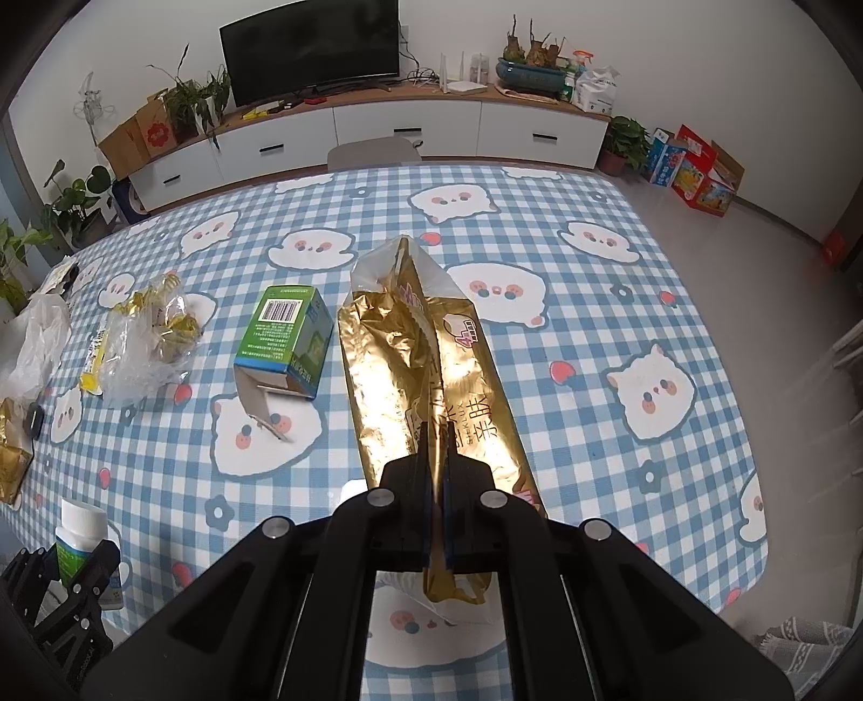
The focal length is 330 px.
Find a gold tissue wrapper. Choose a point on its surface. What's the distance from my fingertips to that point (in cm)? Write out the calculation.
Where the fingertips would meet: pixel (442, 442), depth ≈ 12.9 cm
Gold tissue wrapper: pixel (418, 356), depth ≈ 13.9 cm
Forward = object depth − fingertip depth = 13.9 − 12.9 = 1.0 cm
Right of the fingertips ≈ -1.0 cm
Down from the fingertips ≈ -3.4 cm
Straight-line distance = √(forward² + right² + down²) = √(1.0² + (-1.0)² + (-3.4)²) = 3.7 cm
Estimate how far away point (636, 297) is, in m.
0.31
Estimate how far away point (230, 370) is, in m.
0.26
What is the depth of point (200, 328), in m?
0.28
